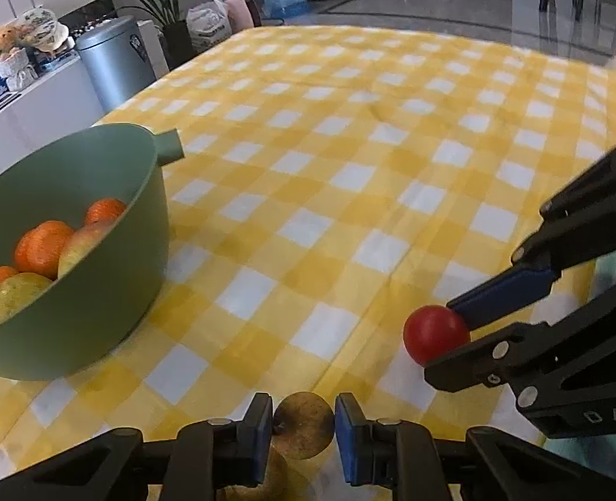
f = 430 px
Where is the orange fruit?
The orange fruit is in the green bowl.
Which is nearest the camera out of the point at <332, 52> and the point at <401, 240>?
The point at <401, 240>.
Guess how far the point at <461, 11> is from the lens. I need it in inches.
Approximately 87.4 inches.
If you measured from the camera, would the yellow checked tablecloth @ <365, 175> or the small brown round fruit @ <305, 425> be closer?
The small brown round fruit.
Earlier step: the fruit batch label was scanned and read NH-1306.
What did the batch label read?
The batch label read NH-1306.
Between the point at <538, 21> and the point at <601, 268>, which is at greater depth?
The point at <538, 21>.
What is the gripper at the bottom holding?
A small brown round object.
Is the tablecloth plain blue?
No, the tablecloth is yellow and white checked.
